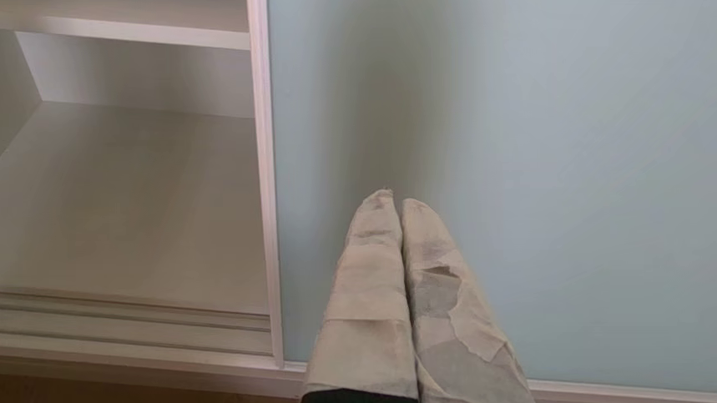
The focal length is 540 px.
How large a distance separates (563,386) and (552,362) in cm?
7.5

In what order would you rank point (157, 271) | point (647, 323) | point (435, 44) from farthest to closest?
point (157, 271) > point (647, 323) > point (435, 44)

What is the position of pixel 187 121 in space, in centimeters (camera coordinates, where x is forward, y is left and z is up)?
(119.5, 38.0, 17.6)

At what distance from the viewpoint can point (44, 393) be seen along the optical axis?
82.0cm

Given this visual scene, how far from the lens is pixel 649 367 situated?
755 millimetres

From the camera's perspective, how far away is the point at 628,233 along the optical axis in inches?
22.32

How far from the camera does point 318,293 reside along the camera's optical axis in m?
0.67

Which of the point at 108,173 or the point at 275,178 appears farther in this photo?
the point at 108,173

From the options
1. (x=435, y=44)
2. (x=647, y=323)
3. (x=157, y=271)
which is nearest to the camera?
(x=435, y=44)

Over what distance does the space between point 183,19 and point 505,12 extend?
0.30 metres

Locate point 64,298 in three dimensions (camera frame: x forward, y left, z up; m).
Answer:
(0.859, 0.484, -0.159)

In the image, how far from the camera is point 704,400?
0.81 metres

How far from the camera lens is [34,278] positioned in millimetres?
879

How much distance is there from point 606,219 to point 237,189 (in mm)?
715

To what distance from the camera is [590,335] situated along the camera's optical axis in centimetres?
70.5

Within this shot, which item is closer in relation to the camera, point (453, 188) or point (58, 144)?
point (453, 188)

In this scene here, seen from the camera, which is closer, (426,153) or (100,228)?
(426,153)

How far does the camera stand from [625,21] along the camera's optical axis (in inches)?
16.23

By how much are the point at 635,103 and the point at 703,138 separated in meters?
0.08

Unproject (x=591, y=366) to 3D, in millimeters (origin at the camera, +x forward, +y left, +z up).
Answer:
(760, -334, -238)

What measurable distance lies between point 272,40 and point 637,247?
436 millimetres

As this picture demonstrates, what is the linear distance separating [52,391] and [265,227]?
1.738 ft

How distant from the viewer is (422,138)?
49.4 cm
